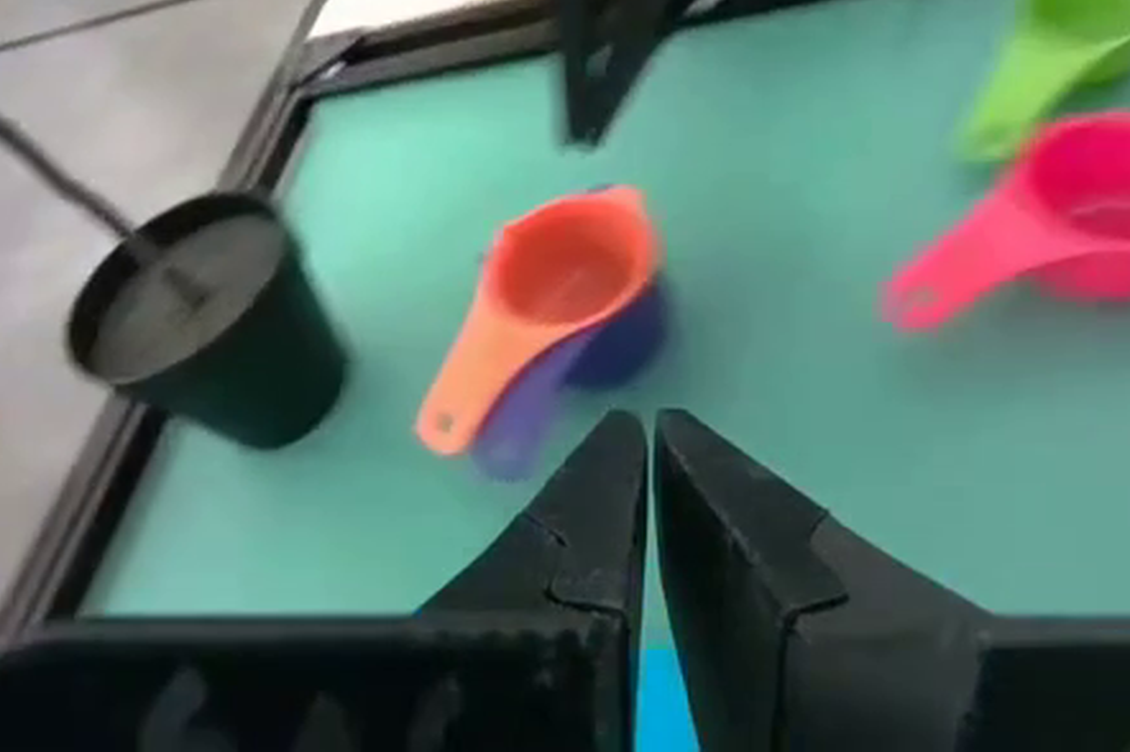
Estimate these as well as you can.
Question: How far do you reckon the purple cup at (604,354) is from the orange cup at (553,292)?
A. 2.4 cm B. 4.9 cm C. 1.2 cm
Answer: B

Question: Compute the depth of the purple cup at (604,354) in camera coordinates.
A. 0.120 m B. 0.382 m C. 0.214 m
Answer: B

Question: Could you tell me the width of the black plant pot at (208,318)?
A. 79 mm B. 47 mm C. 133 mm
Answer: C

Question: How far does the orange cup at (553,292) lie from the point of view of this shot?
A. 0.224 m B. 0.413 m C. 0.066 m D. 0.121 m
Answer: B

